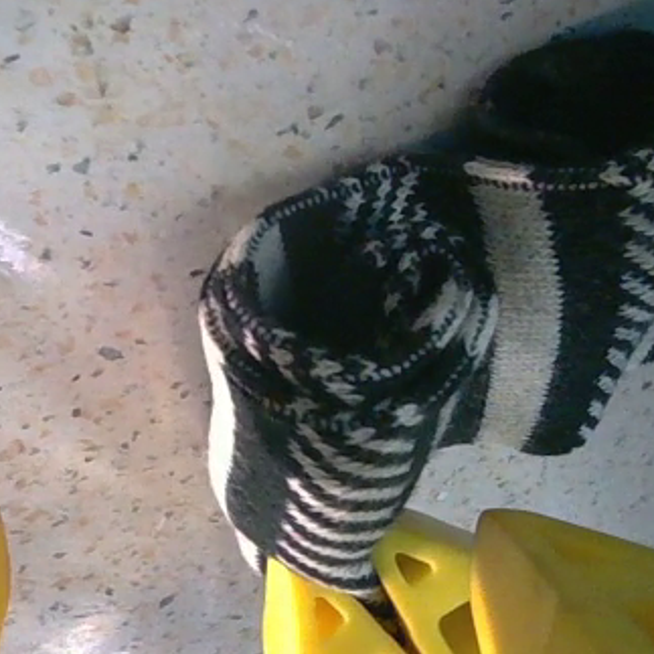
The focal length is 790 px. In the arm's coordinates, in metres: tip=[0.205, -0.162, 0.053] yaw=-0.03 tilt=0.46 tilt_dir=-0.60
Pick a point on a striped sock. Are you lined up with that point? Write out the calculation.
Striped sock: at (389, 353)
Where the gripper would land: (129, 304)
Error right in the image ≈ 0.026 m
Error up in the image ≈ 0.013 m, after correcting for the viewing angle (in raw pixels, the point is below the landing spot)
Image right, in the arm's axes = (cos(yaw), sin(yaw)) = (cos(-0.03), sin(-0.03)) = (1.000, -0.030)
Image up, in the arm's axes = (-sin(yaw), cos(yaw)) = (0.030, 1.000)
Move = error right × image right + error up × image up = 0.026 × (1.000, -0.030) + 0.013 × (0.030, 1.000) = (0.026, 0.012) m
Goal = tip + move = (0.205, -0.162) + (0.026, 0.012) = (0.231, -0.150) m
Length of the move = √(0.026² + 0.012²) = 0.029 m
Lined up (within 0.02 m)? 0.029 ≥ 0.02, so no
